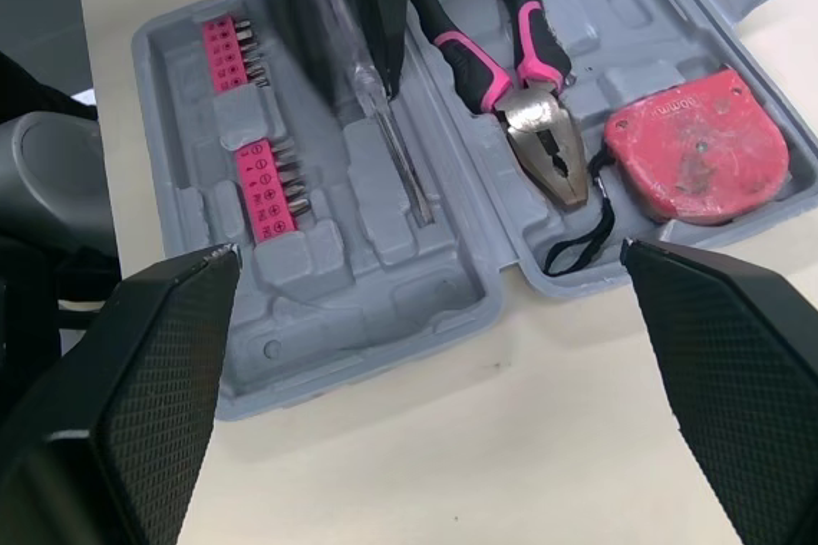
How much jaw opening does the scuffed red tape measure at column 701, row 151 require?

5.7 cm.

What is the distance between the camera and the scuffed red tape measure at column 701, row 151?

21.1 cm.

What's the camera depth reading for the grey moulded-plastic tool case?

21.8 cm.

